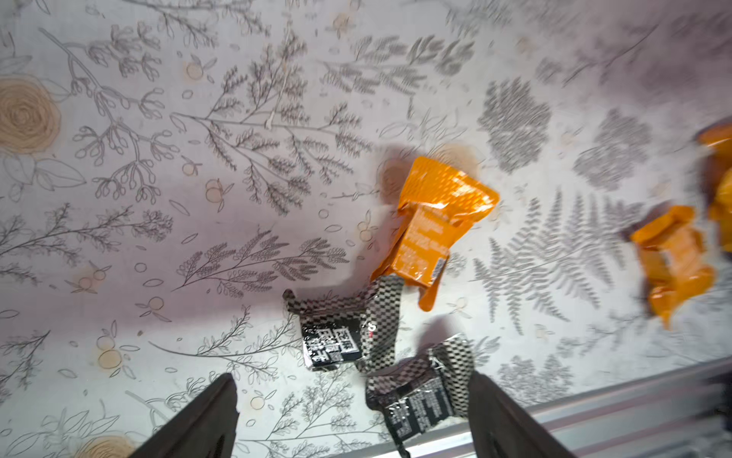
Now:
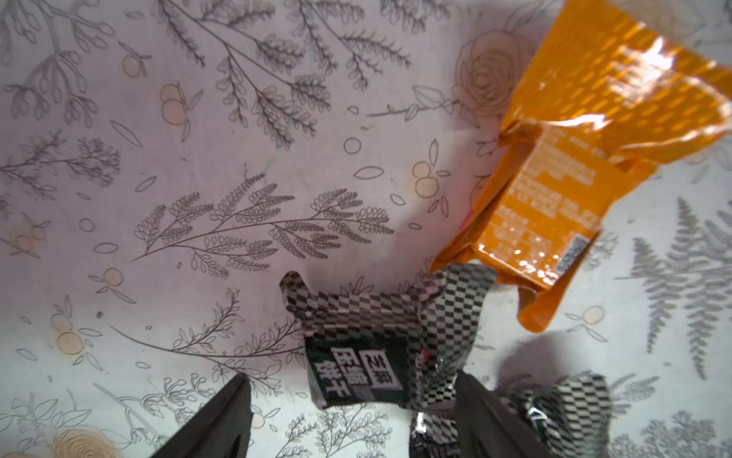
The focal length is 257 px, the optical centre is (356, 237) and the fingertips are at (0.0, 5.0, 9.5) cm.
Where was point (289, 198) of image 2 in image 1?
[285, 244]
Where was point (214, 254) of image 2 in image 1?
[234, 282]
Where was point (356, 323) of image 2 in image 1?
[331, 313]
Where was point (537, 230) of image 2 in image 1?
[421, 256]
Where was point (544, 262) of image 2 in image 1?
[426, 272]
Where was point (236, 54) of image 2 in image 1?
[256, 165]
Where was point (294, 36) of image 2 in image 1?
[290, 156]
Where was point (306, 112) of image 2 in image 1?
[296, 196]
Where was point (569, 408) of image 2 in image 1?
[450, 355]
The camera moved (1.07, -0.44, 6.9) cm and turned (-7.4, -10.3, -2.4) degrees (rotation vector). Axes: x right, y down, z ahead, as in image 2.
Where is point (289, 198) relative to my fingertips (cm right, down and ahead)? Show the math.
Match in image 1: (285, 244)
Lens distortion: small
Corrected for the turn = (285, 244) rotated by (7.4, 10.3, 2.4) degrees = (333, 209)
Parallax in x = 333 - 289 = 44 px
Pixels from centre = 333 - 356 = -23 px
Depth = (focal length × move right - pixels from centre × move ahead) / parallax = (257 × 1.07 - (-23) × 6.9) / 44 = (274.99 - (-158.7)) / 44 = 433.69 / 44 = 9.9 cm
Right of the camera = (x - centre x) × depth / focal length = (289 - 356) × 9.9 / 257 = -2.6 cm
Down from the camera = (y - centre y) × depth / focal length = (198 - 237) × 9.9 / 257 = -1.5 cm
From the fingertips = (right, down, depth) - fingertips = (-2.6, -1.5, 9.9) - (0.0, 5.0, 9.5) = (-2.6, -6.5, 0.4) cm
Between the fingers? no
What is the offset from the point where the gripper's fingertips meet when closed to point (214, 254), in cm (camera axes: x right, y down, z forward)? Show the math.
Match in image 1: (234, 282)
Lens distortion: small
Corrected for the turn = (234, 282) rotated by (7.4, 10.3, 2.4) degrees = (287, 243)
Parallax in x = 287 - 214 = 73 px
Pixels from centre = 287 - 356 = -69 px
Depth = (focal length × move right - pixels from centre × move ahead) / parallax = (257 × 1.07 - (-69) × 6.9) / 73 = (274.99 - (-476.1)) / 73 = 751.09 / 73 = 10.3 cm
Right of the camera = (x - centre x) × depth / focal length = (214 - 356) × 10.3 / 257 = -5.7 cm
Down from the camera = (y - centre y) × depth / focal length = (254 - 237) × 10.3 / 257 = 0.7 cm
From the fingertips = (right, down, depth) - fingertips = (-5.7, 0.7, 10.3) - (0.0, 5.0, 9.5) = (-5.7, -4.3, 0.8) cm
Between the fingers? no
